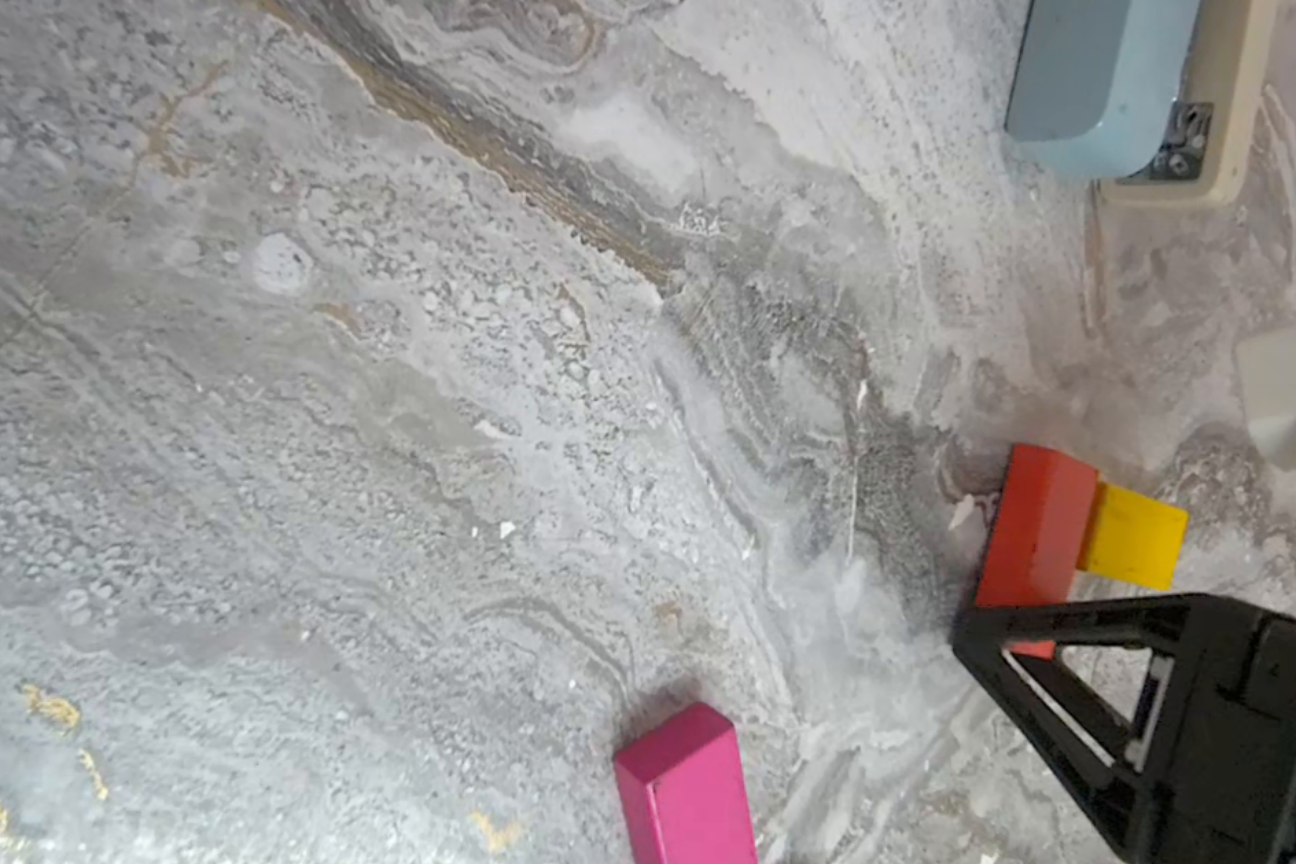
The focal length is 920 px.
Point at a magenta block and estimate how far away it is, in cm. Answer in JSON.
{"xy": [683, 765], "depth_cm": 21.9}
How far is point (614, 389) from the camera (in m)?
0.209
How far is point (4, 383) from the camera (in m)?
0.147
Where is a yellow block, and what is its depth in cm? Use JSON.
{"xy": [1140, 530], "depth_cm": 31.2}
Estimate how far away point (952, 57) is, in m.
0.252
